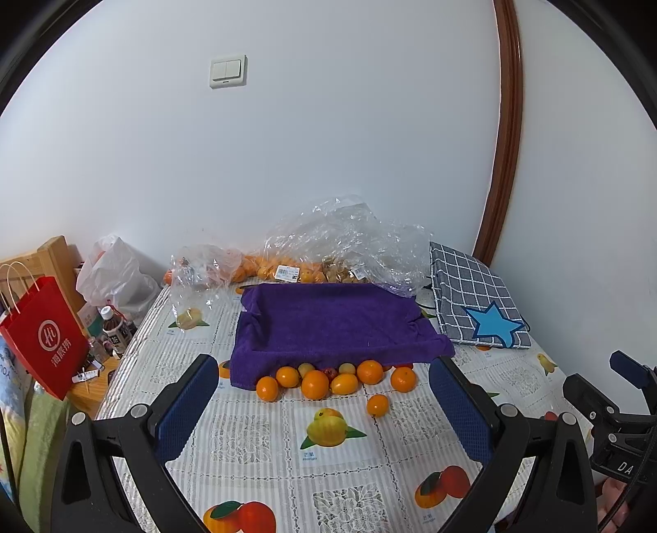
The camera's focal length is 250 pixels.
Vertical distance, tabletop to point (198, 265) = 70 millimetres.
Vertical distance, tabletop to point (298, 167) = 265 millimetres.
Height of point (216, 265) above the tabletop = 72 millimetres.
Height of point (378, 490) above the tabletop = 0 millimetres.
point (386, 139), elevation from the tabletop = 362 millimetres.
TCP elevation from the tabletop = 219 millimetres.
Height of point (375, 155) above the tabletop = 315 millimetres.
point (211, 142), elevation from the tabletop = 340 millimetres.
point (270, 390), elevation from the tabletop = 22 millimetres.
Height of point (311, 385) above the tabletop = 30 millimetres.
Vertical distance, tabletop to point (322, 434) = 0 millimetres.
